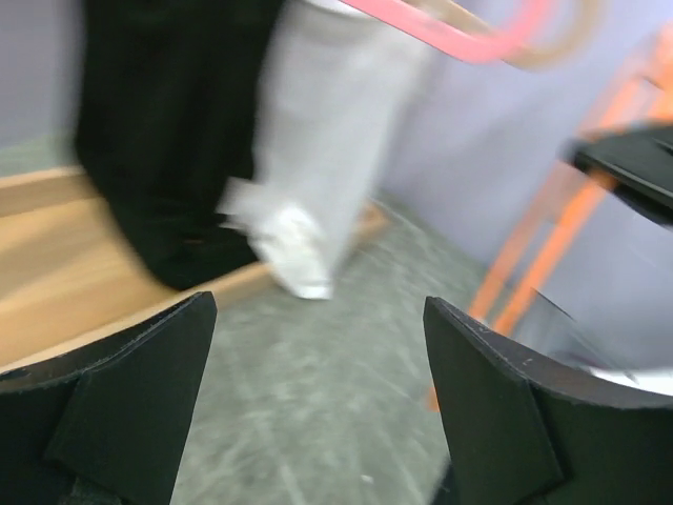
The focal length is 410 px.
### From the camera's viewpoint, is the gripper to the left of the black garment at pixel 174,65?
No.

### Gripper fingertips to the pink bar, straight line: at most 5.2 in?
No.

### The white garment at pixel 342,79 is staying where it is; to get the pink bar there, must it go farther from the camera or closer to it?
Farther.

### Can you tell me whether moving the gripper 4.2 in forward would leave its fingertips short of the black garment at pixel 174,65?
Yes.

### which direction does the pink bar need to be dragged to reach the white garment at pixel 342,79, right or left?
Left.

